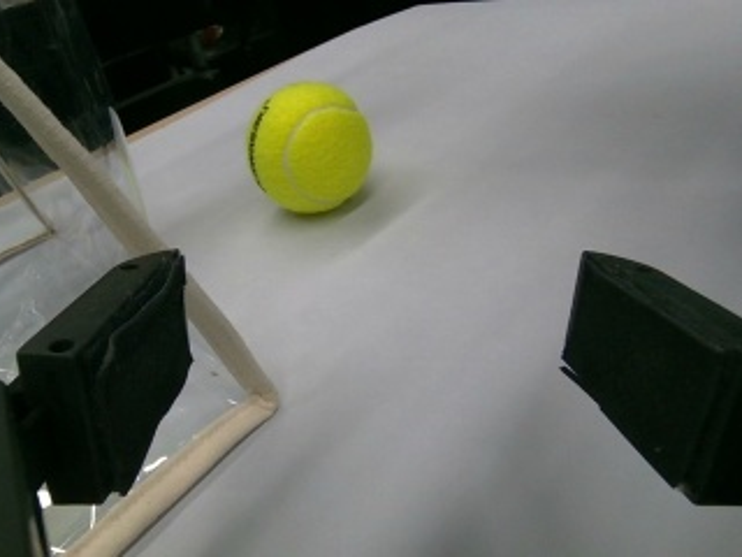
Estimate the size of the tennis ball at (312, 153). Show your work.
Real span: about 6.1 cm
Edges: (274, 96), (344, 200)
Span in the image = sqrt((344 - 274)^2 + (200 - 96)^2) = 125 px
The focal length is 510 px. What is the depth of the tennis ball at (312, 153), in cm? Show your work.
Distance from the camera = focal length * real span / span in the image = 510 * 6.1 / 125 = 24.9 cm
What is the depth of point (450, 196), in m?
0.266
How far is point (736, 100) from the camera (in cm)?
28.5
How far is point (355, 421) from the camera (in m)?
0.168
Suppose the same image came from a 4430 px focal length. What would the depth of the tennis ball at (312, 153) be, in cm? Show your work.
Distance from the camera = focal length * real span / span in the image = 4430 * 6.1 / 125 = 216.2 cm
